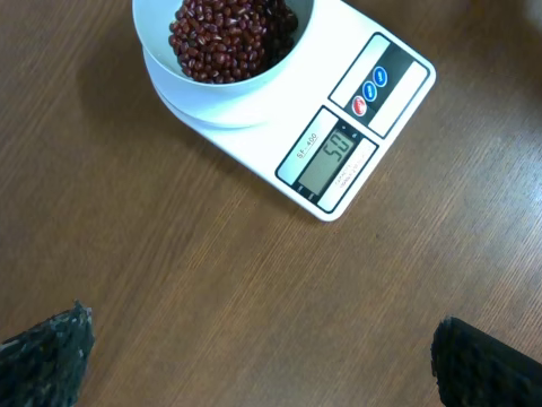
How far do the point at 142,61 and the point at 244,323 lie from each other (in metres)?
0.25

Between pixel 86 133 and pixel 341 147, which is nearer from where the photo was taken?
pixel 341 147

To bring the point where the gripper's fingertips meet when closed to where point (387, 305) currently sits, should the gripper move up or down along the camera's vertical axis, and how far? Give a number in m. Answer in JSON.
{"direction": "down", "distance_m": 0.049}

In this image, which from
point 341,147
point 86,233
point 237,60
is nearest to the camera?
point 237,60

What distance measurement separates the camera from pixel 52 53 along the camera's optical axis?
13.20 inches

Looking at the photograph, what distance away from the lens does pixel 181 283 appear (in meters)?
0.31

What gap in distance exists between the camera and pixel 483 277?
0.959 feet

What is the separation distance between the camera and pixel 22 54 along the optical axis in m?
0.34

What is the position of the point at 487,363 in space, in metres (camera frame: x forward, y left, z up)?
(0.077, -0.045, -0.034)

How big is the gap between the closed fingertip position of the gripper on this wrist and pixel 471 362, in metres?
0.05

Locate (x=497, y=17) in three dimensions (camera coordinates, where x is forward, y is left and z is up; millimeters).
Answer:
(309, -192, 157)

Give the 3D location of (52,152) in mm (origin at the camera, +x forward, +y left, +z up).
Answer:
(327, 197, 46)

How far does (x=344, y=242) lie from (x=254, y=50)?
16.5 cm

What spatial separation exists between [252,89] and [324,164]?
80 millimetres

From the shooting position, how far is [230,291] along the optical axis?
1.000ft

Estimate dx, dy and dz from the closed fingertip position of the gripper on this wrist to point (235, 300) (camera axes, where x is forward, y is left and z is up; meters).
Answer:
(0.209, 0.028, -0.046)

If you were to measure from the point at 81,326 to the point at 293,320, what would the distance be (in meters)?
0.23

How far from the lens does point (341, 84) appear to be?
0.29 meters

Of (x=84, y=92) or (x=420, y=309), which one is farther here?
(x=84, y=92)

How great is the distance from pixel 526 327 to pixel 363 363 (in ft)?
0.43

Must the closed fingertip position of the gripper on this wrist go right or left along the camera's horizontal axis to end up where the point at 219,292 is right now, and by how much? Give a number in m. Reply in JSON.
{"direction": "left", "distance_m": 0.041}

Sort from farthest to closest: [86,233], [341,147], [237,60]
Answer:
1. [86,233]
2. [341,147]
3. [237,60]

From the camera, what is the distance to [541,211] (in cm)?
29.3

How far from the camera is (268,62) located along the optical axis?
0.879 ft

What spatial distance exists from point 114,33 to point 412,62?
26.3 cm

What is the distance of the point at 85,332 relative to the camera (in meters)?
0.09

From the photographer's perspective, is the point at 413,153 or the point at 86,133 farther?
the point at 86,133
